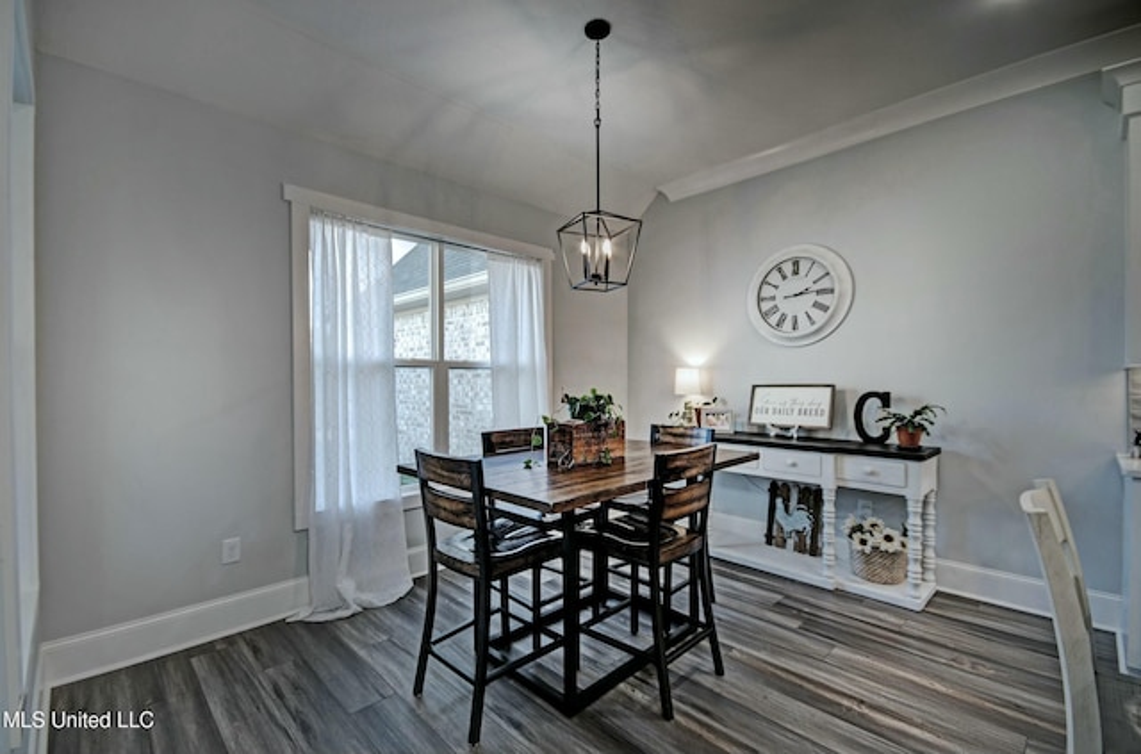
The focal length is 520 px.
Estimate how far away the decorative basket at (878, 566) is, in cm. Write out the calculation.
Opposite edges: (851, 561), (907, 570)
Actual size ≈ 34.0 cm
Size in the image = √((907 − 851)² + (570 − 561)²) = 57 px
Depth = focal length × actual size / size in the image = 520 × 34.0 / 57 = 310.2 cm
